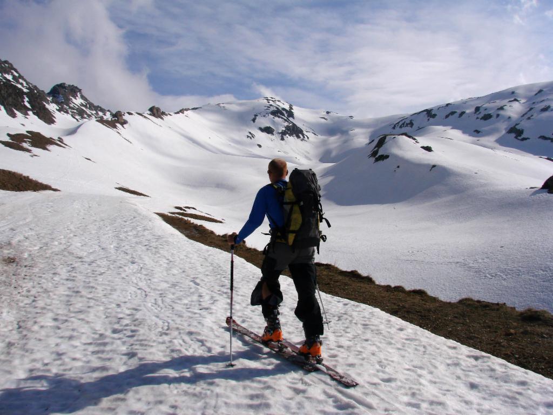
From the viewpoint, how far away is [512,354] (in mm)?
7008

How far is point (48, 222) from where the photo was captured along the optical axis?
15.5 m

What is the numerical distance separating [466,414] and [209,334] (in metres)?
4.39

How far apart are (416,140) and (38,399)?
7297 centimetres

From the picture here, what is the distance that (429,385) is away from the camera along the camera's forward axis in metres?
5.24

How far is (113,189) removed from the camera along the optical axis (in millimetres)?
41500

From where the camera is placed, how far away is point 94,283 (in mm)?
8859

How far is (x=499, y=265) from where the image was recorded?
15961 millimetres

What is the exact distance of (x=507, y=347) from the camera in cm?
740

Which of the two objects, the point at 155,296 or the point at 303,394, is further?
the point at 155,296

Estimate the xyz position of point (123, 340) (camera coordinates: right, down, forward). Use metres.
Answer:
(-2.80, 2.44, 6.03)

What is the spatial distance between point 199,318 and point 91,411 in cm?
317

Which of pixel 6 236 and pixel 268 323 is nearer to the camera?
pixel 268 323

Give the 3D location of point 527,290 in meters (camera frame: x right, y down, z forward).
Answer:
(9.85, 3.25, 12.90)

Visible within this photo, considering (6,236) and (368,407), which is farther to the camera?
(6,236)

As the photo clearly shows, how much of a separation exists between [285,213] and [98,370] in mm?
3751

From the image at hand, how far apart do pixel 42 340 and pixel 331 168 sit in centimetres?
7252

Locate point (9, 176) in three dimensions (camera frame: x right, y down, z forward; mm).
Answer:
(-22499, -2616, 27734)

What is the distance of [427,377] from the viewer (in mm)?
5496

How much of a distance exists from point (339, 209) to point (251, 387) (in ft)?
150

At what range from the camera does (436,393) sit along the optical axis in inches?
198

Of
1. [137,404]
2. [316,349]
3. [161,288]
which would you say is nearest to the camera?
[137,404]

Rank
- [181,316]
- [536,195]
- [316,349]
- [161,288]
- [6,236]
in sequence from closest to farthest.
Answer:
[316,349] < [181,316] < [161,288] < [6,236] < [536,195]
